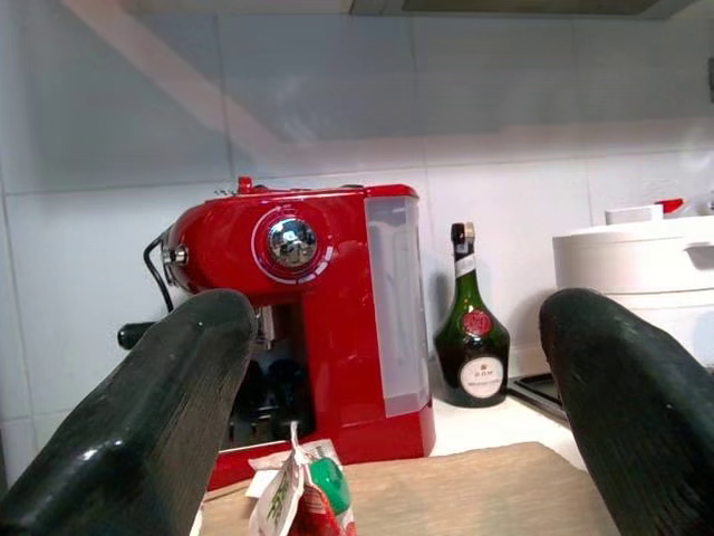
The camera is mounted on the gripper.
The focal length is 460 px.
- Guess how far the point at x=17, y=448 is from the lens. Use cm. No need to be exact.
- 51 centimeters
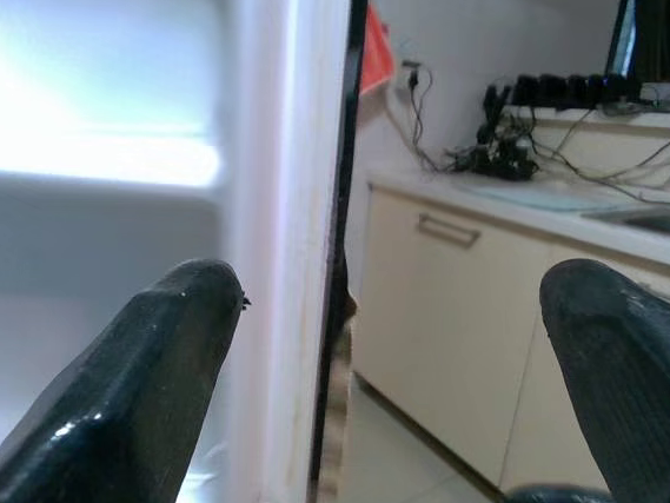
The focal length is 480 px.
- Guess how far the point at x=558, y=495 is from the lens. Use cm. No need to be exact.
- 19 centimeters
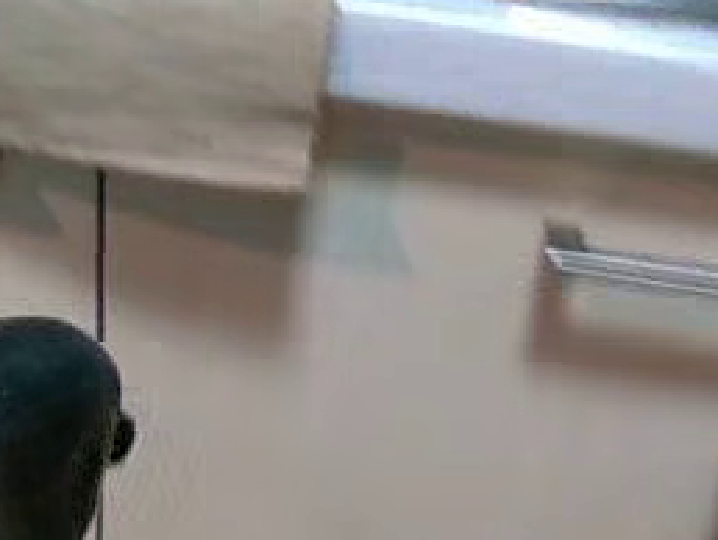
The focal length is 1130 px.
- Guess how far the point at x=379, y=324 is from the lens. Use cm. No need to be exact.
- 48 centimeters
